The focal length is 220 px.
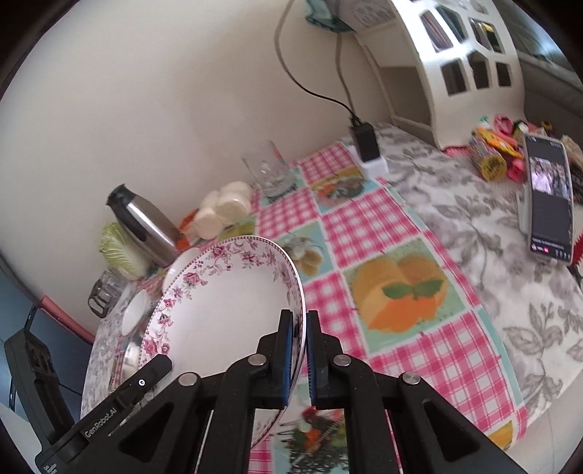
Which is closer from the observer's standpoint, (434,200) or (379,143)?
(434,200)

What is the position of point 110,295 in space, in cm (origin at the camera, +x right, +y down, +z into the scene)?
(-72.4, 14.8, 64.5)

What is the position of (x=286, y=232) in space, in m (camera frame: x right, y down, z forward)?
(-0.016, -0.044, 0.392)

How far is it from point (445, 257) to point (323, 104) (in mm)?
528

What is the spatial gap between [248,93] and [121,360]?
79.0 centimetres

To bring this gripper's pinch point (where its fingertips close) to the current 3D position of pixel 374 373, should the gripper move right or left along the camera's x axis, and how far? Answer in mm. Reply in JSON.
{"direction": "right", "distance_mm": 26}

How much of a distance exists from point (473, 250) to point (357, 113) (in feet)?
1.730

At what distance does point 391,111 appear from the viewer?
0.510 m

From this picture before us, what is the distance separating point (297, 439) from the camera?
17.3cm

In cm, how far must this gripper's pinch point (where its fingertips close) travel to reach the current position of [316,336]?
3.7

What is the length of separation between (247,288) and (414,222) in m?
0.235

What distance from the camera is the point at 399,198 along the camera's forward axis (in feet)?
1.031

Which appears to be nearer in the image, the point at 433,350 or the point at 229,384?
the point at 229,384

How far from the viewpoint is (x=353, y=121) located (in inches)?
12.83

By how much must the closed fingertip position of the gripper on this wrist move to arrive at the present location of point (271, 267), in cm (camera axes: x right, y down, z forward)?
(-1.9, -2.9, 3.6)

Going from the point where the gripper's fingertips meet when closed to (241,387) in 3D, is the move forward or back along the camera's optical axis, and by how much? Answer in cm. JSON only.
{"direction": "back", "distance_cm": 6.8}

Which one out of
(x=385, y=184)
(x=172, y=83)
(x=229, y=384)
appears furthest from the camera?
(x=172, y=83)

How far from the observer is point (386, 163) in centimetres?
35.5

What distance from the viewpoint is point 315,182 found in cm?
45.9

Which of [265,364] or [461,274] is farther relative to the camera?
[461,274]

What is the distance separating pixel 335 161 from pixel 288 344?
0.477 m

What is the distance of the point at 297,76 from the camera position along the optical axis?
45.7 centimetres

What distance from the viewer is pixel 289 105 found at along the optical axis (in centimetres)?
51.3

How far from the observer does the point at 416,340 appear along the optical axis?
0.187 m

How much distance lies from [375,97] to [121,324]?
1.033 meters

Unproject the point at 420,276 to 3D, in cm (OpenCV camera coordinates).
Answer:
(14.2, 2.1, 22.6)

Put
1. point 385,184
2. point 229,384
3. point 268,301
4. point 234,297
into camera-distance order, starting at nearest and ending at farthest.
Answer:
point 229,384
point 268,301
point 234,297
point 385,184
